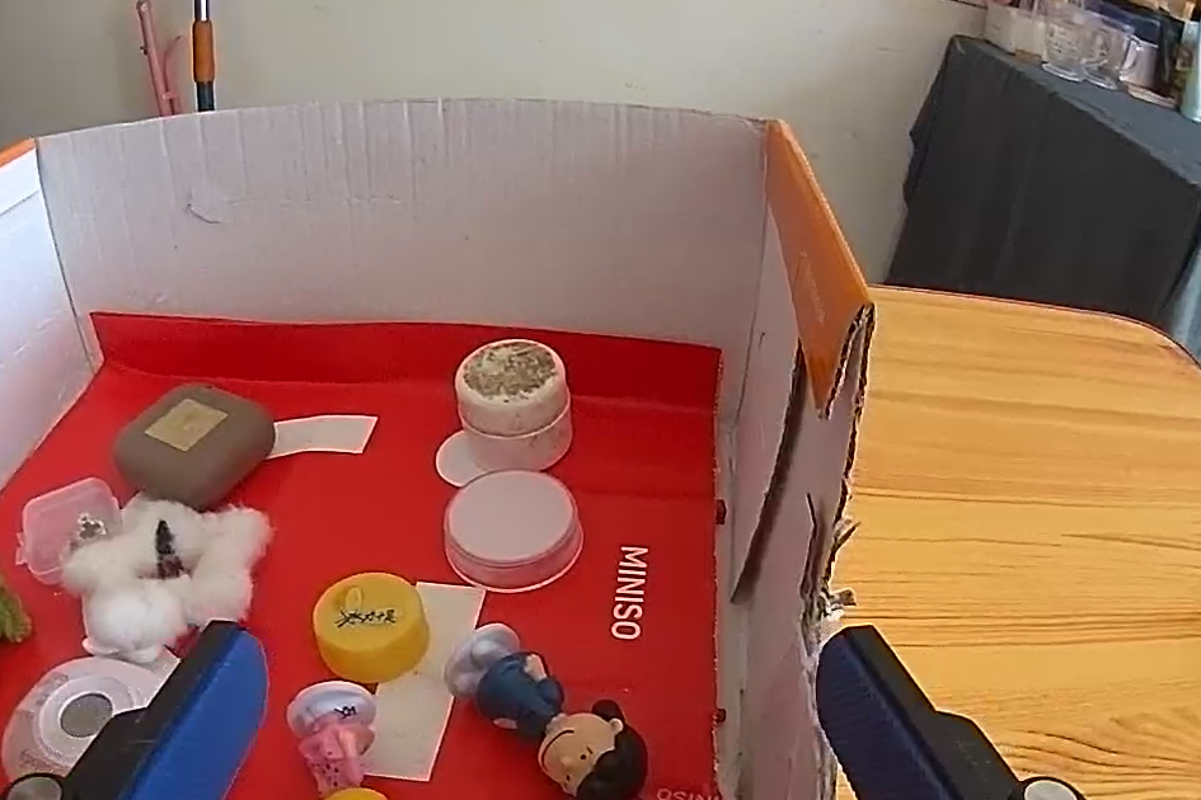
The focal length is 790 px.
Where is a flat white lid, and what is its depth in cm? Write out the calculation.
Location: (512, 527)
Edge pixels: (445, 542), (579, 520)
Span in pixels = √((579 - 445)² + (542 - 520)²) = 136 px
Real span ≈ 3.7 cm
Distance from the camera = focal length · real span / span in pixels = 790 · 3.7 / 136 = 21.5 cm
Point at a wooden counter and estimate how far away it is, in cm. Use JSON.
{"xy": [1091, 527], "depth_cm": 23.0}
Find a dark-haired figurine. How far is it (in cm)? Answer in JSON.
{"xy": [563, 724], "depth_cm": 15.1}
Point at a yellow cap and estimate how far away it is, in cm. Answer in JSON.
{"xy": [373, 625], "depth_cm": 18.5}
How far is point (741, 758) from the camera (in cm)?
16.5
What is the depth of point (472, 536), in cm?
21.3
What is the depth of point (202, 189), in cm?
26.3
